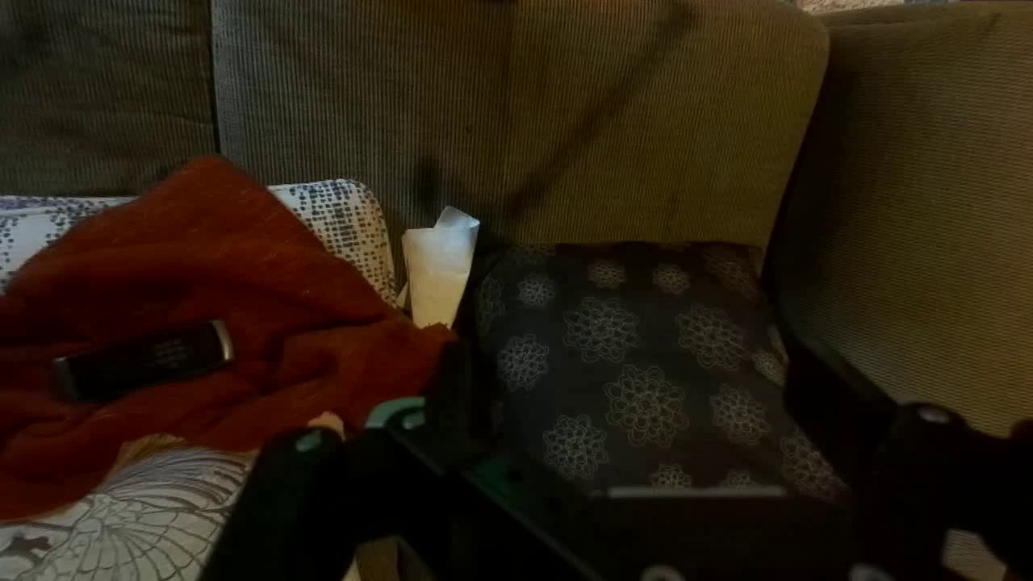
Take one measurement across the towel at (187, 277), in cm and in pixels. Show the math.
Real size ≈ 29.6 cm
Endpoints: (163, 182), (232, 450)
Size in pixels = √((232 − 163)² + (450 − 182)²) = 277 px
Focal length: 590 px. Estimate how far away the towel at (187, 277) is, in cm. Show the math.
Distance from the camera = focal length × real size ÷ size in pixels = 590 × 29.6 ÷ 277 = 63.0 cm
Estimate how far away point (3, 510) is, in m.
0.517
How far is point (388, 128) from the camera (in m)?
0.746
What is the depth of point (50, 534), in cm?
50.4
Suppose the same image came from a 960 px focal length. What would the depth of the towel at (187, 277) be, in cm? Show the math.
Distance from the camera = focal length × real size ÷ size in pixels = 960 × 29.6 ÷ 277 = 102.6 cm
